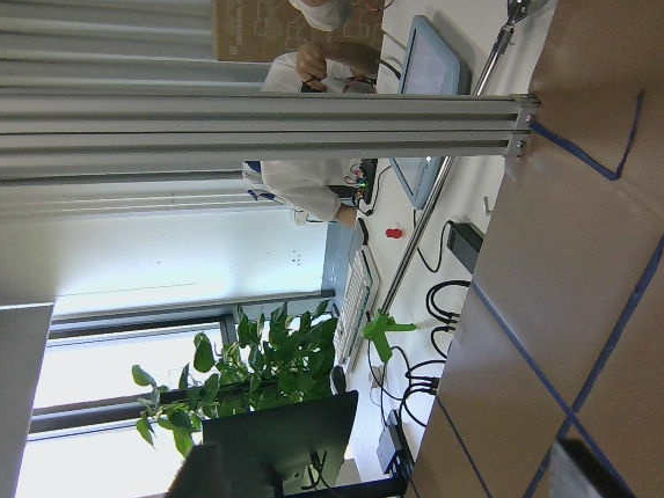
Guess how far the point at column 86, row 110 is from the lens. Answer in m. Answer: The point at column 86, row 110 appears at a camera distance of 0.481 meters.
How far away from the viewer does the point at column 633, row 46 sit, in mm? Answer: The camera sees the point at column 633, row 46 at a depth of 462 millimeters.
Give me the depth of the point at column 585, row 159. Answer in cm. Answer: From the viewpoint of this photo, the point at column 585, row 159 is 52.5 centimeters away.
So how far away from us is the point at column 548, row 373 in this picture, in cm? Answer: From the viewpoint of this photo, the point at column 548, row 373 is 60.5 centimeters away.
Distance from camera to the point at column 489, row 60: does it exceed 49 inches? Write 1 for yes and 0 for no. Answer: 0
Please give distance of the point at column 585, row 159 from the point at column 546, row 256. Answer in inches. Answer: The segment joining the point at column 585, row 159 and the point at column 546, row 256 has a length of 4.8 inches.
